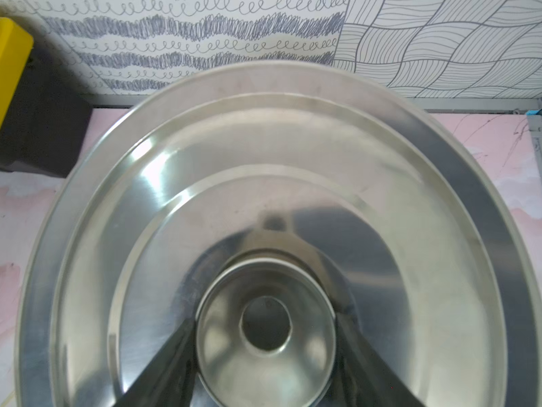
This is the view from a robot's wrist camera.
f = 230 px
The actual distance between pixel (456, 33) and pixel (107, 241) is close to 18 inches.
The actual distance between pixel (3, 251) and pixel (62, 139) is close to 8 inches.
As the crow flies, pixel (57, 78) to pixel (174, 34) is 8 inches.
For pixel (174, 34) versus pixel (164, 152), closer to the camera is pixel (164, 152).
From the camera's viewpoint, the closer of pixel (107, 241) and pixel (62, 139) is pixel (107, 241).
